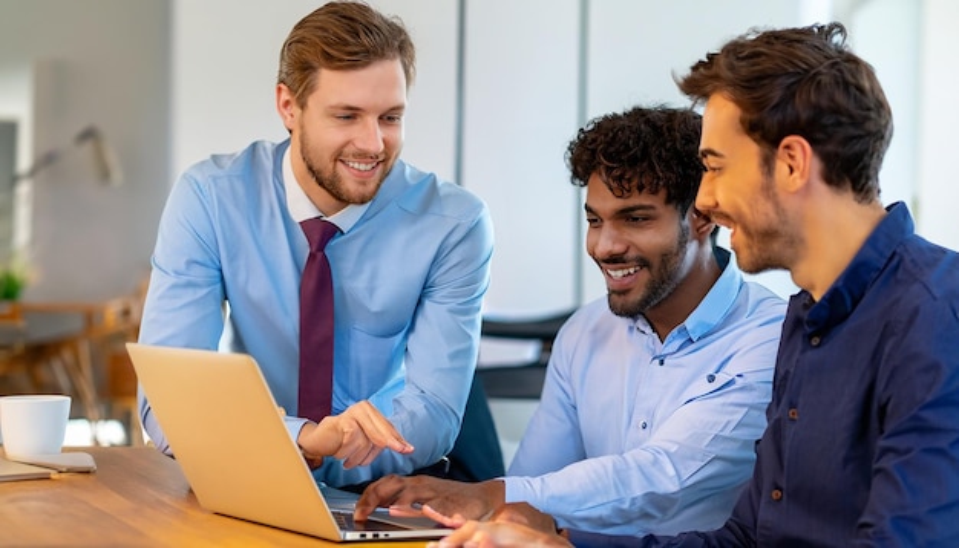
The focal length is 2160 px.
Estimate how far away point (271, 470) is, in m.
2.54
